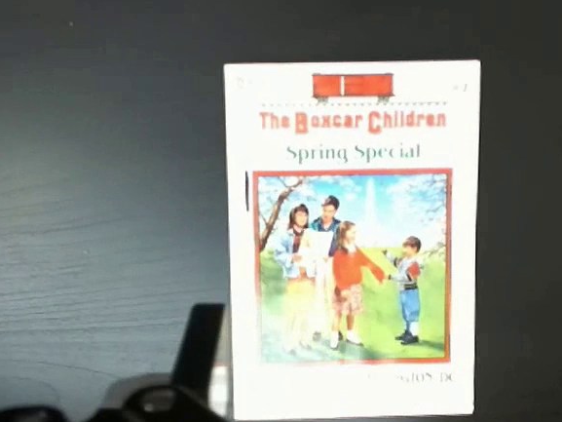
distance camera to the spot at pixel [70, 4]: 384 millimetres
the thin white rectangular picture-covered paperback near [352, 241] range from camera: 396 millimetres
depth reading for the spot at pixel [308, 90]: 391 millimetres
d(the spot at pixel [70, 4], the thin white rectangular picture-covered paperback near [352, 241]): 196 millimetres
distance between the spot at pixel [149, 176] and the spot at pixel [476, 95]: 184 millimetres
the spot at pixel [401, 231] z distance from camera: 397 millimetres
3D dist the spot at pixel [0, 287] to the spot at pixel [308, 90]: 201 millimetres
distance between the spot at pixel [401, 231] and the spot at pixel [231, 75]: 126 millimetres
